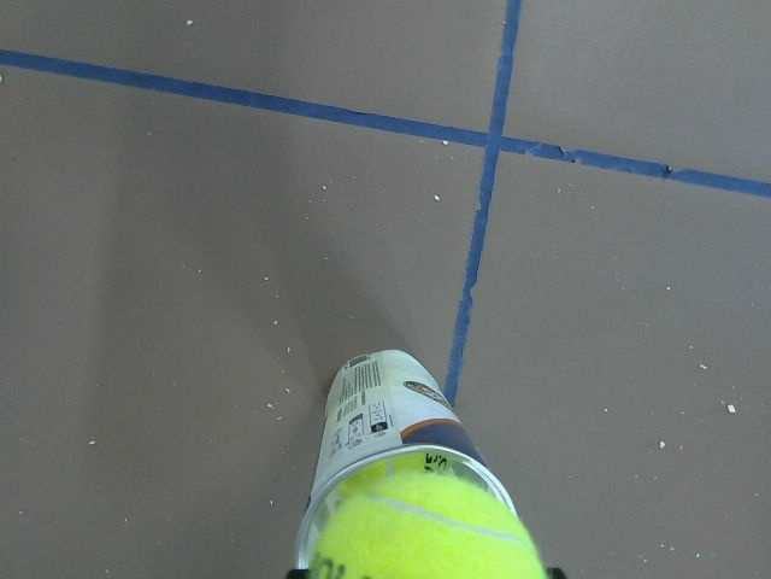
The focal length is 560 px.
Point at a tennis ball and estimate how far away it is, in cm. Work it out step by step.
Pixel: (418, 525)
Edges: (325, 525), (523, 525)
Span in the image = 523 - 325 = 198 px
Actual span ≈ 5.5 cm
Depth = focal length * actual span / span in the image = 560 * 5.5 / 198 = 15.6 cm
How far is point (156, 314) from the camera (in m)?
0.38
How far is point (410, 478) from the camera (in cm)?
17.1
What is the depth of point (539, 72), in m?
0.38
